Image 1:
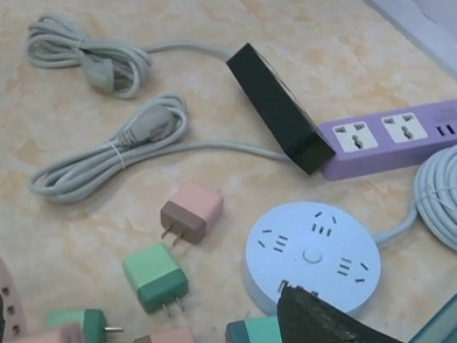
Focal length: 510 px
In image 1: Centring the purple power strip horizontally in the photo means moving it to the left.
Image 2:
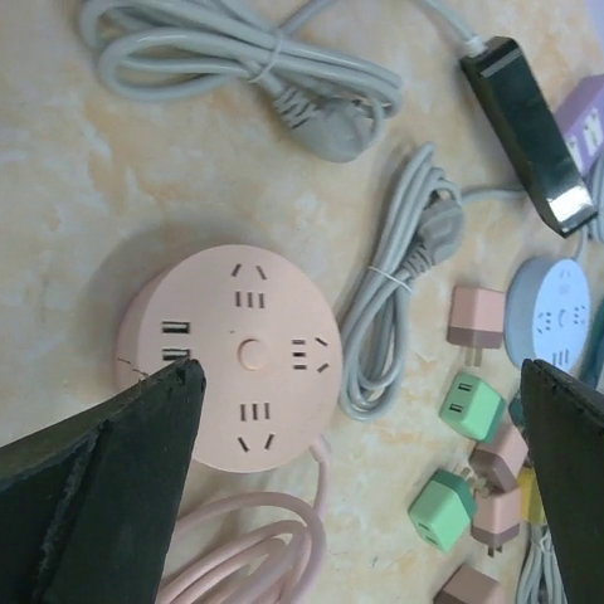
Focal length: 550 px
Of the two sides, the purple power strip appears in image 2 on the right.
